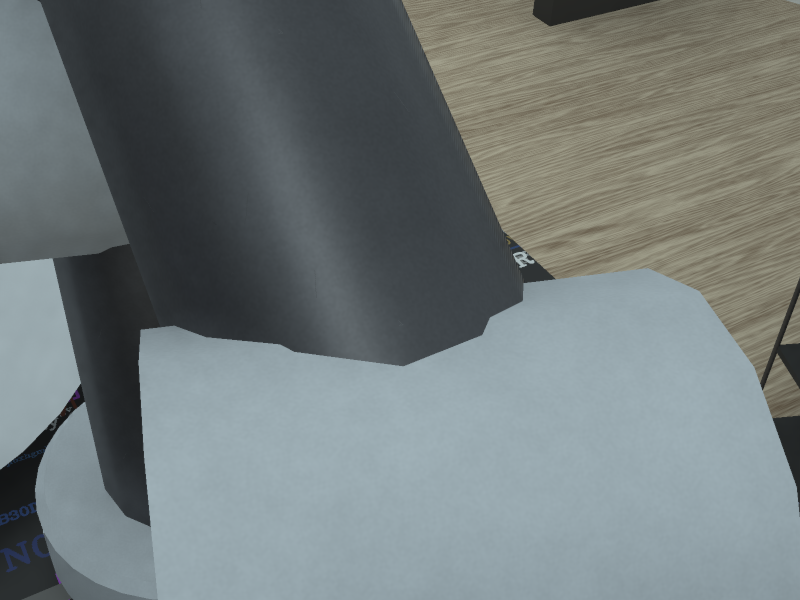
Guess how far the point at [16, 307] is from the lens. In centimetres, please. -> 50.3 cm
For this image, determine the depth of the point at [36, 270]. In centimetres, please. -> 51.7 cm
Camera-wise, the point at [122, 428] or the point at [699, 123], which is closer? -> The point at [122, 428]
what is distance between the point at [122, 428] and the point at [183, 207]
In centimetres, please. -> 18.0 cm
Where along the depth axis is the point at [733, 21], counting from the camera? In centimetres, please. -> 289.4 cm
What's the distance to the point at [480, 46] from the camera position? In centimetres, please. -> 271.2 cm
